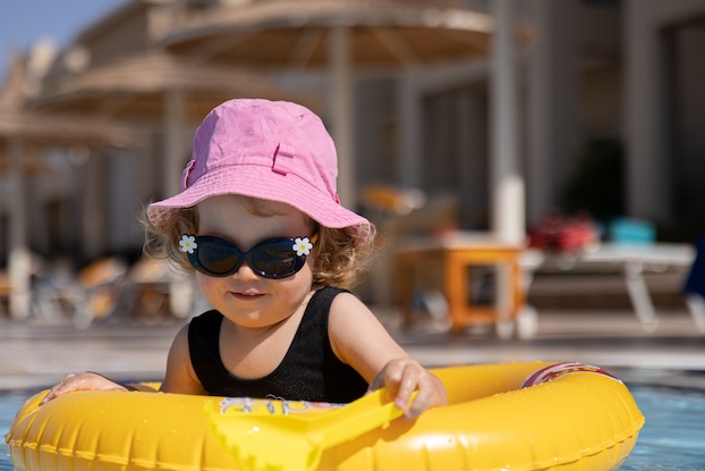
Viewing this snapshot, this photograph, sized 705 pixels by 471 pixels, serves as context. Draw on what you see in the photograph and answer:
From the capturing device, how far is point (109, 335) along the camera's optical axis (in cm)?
889

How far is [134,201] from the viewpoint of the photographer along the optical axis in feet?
83.2

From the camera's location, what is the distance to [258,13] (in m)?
8.29

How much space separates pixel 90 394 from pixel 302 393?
1.53 ft

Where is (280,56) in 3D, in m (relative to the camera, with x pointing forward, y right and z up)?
(10.32, -0.73, 1.80)

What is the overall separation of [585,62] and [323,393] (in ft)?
56.9

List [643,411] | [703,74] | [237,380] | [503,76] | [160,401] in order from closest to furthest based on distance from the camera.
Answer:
[160,401], [237,380], [643,411], [503,76], [703,74]

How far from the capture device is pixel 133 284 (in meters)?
12.3

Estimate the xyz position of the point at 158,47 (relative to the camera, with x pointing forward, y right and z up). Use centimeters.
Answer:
(916, -175, 169)

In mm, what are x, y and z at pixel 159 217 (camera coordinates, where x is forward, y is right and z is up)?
(2397, -455, 43)

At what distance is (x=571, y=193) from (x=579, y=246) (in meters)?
7.99

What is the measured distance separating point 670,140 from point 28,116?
9.05 meters

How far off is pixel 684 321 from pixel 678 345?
12.7 ft

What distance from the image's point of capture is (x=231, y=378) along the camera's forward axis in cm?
230

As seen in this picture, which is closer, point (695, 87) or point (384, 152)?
point (695, 87)

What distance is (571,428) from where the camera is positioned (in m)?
1.94

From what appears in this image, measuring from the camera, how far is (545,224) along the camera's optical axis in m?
7.35

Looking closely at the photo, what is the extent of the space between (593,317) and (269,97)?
4303 mm

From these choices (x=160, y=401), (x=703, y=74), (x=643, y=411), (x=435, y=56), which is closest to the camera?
(x=160, y=401)

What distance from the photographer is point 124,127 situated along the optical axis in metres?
18.8

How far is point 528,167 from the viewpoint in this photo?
16773 millimetres

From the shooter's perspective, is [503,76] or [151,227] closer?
[151,227]

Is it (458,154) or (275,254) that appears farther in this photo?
(458,154)
